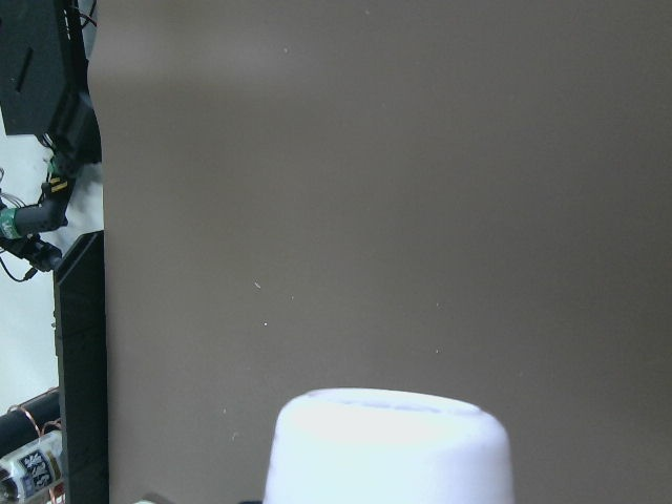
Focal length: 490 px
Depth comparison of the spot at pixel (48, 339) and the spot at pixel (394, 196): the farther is the spot at pixel (48, 339).
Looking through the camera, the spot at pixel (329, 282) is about 39 centimetres away.
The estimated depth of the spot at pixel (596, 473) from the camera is 33 centimetres.
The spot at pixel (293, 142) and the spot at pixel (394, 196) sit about 9 centimetres from each other.
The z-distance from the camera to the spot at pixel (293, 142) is 38 centimetres.
